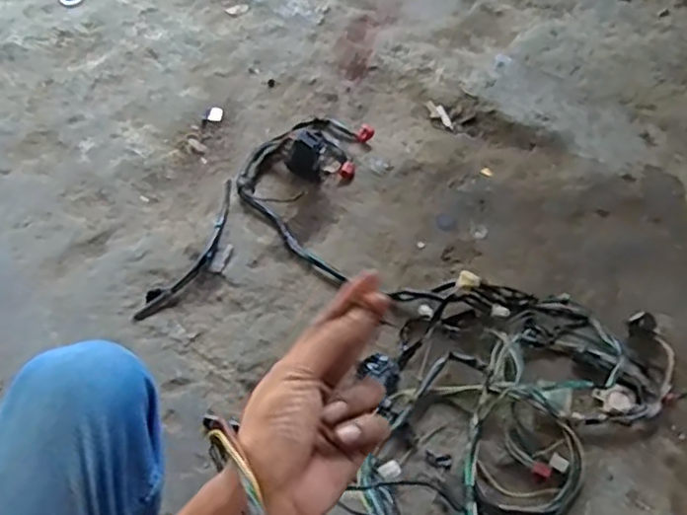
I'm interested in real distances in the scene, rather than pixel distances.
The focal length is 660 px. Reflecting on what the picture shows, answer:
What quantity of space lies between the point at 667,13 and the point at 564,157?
48.5 cm

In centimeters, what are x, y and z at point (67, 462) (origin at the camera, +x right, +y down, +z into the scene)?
(-18.7, 13.9, 45.1)

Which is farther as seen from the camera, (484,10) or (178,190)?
(484,10)

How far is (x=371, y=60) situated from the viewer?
127.0 centimetres

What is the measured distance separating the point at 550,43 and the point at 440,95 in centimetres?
25.5

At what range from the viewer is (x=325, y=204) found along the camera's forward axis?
3.529 feet

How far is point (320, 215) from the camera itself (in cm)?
106.5

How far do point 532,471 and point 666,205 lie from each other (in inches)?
20.30

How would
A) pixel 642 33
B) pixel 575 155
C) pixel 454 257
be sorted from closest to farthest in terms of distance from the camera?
pixel 454 257 → pixel 575 155 → pixel 642 33

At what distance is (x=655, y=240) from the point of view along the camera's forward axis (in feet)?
3.371

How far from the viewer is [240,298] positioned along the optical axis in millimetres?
963

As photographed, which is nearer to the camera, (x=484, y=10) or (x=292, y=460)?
(x=292, y=460)

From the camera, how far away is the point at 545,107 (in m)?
1.187

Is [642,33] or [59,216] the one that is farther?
[642,33]

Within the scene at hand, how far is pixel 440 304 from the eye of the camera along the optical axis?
37.68 inches

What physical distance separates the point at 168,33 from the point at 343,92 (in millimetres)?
386

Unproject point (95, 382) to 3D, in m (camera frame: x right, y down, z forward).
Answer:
(-0.178, 0.090, 0.476)

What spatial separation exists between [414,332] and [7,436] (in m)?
0.576

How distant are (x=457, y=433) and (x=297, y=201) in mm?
446

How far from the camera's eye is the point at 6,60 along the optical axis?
1260 millimetres

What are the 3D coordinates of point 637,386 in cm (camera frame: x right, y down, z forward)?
(38.7, 17.0, 87.4)

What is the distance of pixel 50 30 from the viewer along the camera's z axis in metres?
1.312

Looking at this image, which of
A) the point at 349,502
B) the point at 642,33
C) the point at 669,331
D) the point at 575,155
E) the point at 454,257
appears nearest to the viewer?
the point at 349,502
